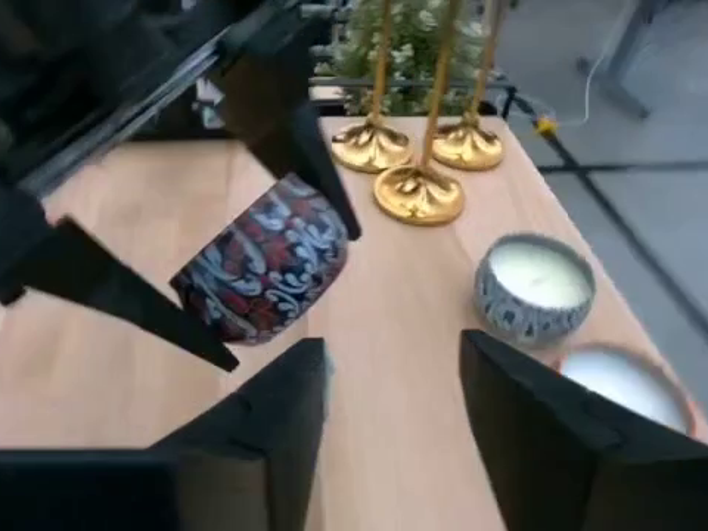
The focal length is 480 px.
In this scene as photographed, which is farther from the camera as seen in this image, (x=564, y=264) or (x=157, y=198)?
(x=157, y=198)

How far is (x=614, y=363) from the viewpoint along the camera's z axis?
0.714 feet

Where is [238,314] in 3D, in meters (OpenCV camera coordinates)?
(-0.034, 0.015, 0.140)

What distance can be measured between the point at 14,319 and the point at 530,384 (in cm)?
49.6

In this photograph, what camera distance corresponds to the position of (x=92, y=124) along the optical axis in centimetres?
13.1

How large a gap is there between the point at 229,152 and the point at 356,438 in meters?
0.520

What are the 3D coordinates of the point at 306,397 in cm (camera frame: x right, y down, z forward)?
(-0.8, 2.1, 7.7)

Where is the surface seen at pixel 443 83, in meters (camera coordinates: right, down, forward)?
(0.053, -0.109, 0.286)

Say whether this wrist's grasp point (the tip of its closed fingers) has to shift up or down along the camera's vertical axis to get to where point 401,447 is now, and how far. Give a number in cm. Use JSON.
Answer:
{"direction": "down", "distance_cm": 6.4}

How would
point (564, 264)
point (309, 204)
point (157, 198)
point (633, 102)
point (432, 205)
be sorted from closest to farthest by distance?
point (309, 204), point (564, 264), point (432, 205), point (157, 198), point (633, 102)

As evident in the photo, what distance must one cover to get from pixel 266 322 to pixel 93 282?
0.048 meters

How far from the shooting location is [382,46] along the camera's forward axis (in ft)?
1.086

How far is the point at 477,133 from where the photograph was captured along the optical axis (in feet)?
1.293

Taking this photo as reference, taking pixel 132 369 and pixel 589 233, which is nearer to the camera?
pixel 132 369

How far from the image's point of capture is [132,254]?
500 mm

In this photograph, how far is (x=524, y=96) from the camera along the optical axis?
2746 millimetres

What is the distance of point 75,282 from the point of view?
0.122m

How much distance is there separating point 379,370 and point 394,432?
3.4cm

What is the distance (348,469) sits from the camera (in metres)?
0.208

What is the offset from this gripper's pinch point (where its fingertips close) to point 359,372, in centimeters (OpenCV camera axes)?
(-0.6, 3.6, 13.5)

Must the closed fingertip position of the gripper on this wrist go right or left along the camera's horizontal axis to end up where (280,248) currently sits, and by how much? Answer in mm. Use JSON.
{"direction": "left", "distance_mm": 30}

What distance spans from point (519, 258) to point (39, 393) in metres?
0.385

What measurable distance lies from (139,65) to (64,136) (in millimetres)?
28

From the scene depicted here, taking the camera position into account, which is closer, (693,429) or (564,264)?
(693,429)

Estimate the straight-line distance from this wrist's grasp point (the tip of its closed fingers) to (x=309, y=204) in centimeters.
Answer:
6.2

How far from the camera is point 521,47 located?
10.738ft

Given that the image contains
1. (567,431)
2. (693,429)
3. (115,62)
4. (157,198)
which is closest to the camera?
(567,431)
